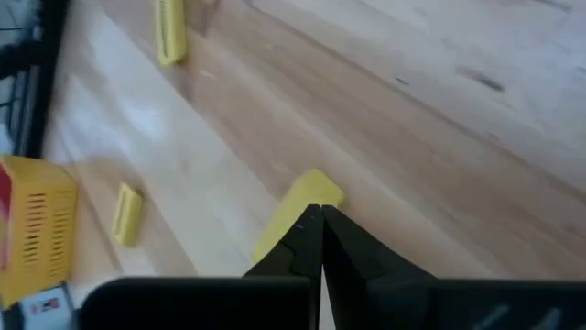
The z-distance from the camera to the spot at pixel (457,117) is 10.6 centimetres.
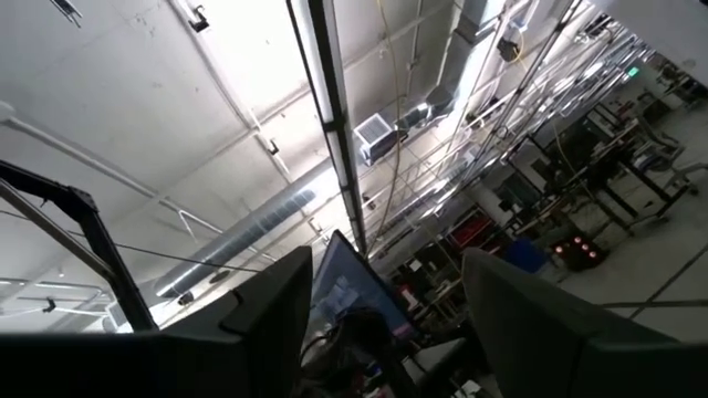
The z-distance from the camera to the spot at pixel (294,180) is 413.7 centimetres.
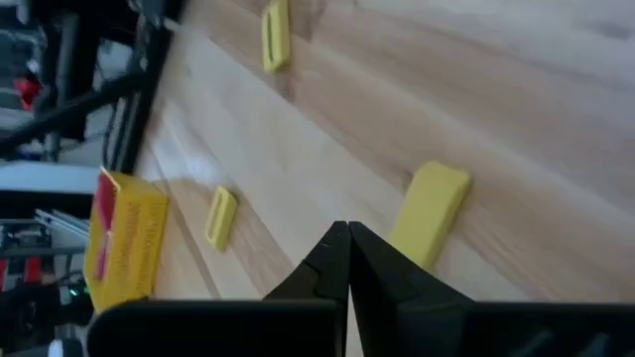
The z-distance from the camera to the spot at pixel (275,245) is 23.7 centimetres.
